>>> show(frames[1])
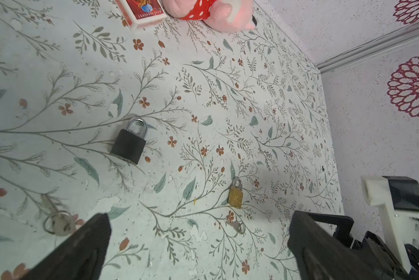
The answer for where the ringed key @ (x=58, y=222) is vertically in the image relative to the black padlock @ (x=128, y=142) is down.
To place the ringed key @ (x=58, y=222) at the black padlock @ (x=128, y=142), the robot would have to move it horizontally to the right in the image.
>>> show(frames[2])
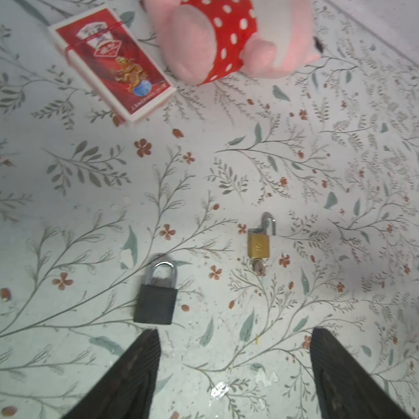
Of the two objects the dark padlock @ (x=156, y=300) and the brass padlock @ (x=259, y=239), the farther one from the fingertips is the brass padlock.
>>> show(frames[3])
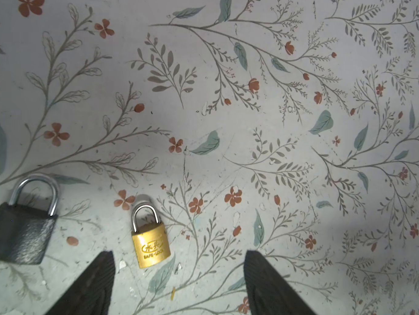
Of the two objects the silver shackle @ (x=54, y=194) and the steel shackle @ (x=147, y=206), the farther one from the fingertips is the silver shackle.
